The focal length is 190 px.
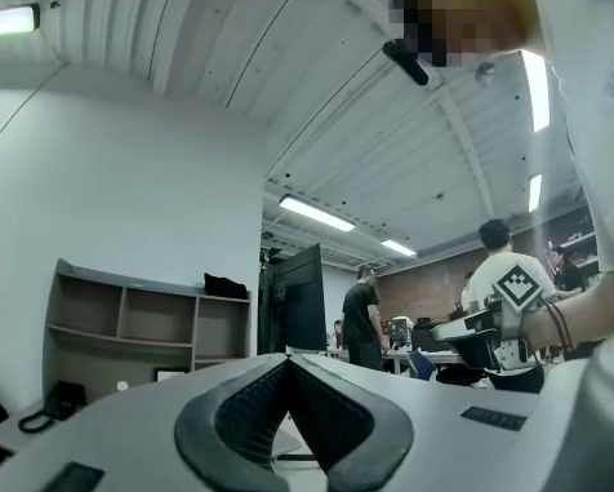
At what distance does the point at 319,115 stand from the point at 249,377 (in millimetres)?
2036

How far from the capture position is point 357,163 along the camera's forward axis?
87.78 inches

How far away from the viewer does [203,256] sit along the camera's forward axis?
942 mm

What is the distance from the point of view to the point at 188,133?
3.637 feet

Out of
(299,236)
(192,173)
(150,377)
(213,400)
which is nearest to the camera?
(213,400)

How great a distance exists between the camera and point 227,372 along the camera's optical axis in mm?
78

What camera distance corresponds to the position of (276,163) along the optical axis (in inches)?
85.30

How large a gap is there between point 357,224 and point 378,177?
3.654 ft

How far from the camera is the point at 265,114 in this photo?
62.39 inches

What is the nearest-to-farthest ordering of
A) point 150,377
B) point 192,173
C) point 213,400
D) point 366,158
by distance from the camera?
point 213,400, point 150,377, point 192,173, point 366,158

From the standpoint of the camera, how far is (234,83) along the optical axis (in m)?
1.268

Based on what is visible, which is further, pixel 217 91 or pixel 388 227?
pixel 388 227

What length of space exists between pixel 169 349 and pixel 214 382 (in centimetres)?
94.9

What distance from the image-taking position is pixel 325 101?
4.987ft

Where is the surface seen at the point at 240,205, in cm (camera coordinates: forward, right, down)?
(119.9, -42.8, -26.4)

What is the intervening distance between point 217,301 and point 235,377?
3.201 ft

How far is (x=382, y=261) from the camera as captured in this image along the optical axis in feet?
16.285

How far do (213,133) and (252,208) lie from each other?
68.3 centimetres

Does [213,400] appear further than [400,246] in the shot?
No

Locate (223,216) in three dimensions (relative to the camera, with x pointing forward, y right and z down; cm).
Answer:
(109.8, -49.9, -18.4)

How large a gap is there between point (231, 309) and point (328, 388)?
1.008 meters

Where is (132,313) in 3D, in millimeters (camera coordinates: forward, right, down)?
(634, -773, 298)

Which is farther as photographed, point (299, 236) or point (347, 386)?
point (299, 236)
